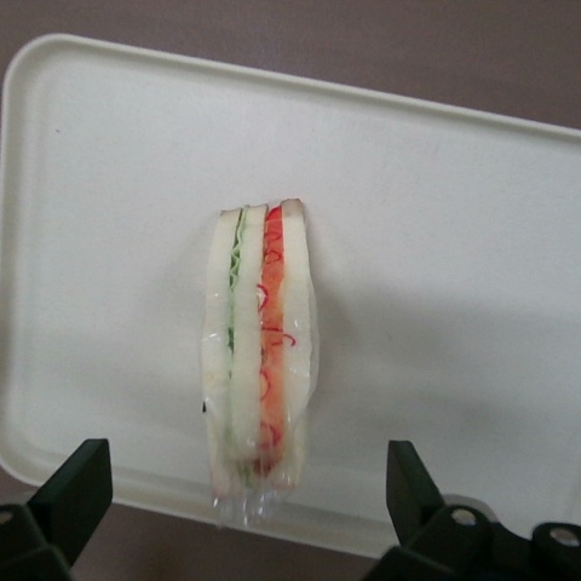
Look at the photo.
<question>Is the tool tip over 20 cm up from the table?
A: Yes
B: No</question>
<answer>B</answer>
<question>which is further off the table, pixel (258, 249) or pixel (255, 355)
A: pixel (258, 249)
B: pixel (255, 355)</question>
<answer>B</answer>
